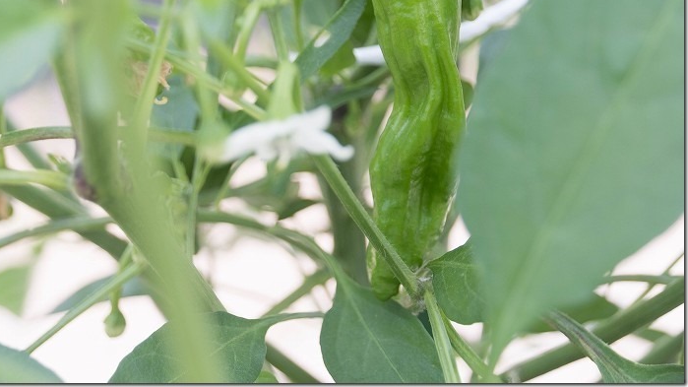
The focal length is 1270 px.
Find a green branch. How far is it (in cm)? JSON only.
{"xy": [602, 332], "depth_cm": 31.3}
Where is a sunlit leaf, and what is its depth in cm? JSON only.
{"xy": [375, 341], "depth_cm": 26.8}
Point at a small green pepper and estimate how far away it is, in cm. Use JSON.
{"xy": [418, 100], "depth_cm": 29.3}
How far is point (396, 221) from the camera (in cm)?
29.8
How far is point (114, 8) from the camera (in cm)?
17.7
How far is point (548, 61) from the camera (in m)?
0.195
